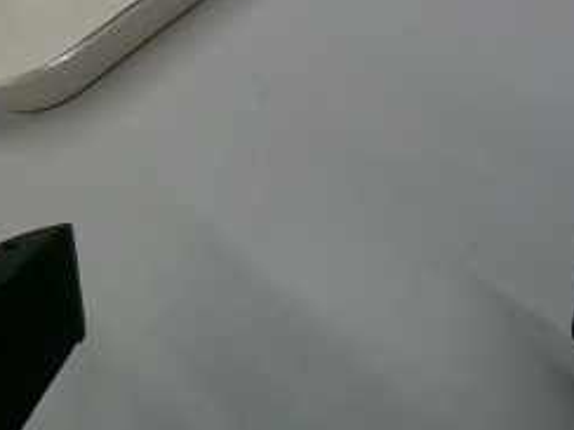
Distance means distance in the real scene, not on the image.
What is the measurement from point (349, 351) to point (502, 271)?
40mm

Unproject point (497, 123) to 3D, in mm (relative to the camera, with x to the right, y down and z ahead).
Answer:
(57, -25, 140)

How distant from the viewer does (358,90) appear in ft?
0.499

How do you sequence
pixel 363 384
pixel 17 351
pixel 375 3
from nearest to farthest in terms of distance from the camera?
pixel 17 351
pixel 363 384
pixel 375 3

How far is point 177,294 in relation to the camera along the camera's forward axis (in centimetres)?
12.3

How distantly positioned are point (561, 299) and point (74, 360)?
10.9 cm

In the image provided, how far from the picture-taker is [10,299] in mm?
70

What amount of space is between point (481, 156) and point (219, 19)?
0.102 metres

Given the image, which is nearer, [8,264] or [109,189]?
[8,264]

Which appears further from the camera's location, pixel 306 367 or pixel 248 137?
pixel 248 137

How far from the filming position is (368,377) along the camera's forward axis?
108 mm

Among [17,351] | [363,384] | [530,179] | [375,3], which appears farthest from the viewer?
[375,3]

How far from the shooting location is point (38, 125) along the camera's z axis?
0.160 meters

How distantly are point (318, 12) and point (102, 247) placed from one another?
0.347 feet

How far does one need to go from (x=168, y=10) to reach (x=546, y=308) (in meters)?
0.144

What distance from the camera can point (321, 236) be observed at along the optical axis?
0.127 metres

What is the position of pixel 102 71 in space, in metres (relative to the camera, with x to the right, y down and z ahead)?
(-0.060, -0.047, 0.164)

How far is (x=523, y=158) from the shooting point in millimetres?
133

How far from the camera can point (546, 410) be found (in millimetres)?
101

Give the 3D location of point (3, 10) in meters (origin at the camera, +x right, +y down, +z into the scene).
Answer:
(-0.109, -0.079, 0.192)

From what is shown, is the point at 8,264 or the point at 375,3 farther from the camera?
the point at 375,3

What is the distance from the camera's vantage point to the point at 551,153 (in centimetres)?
13.3
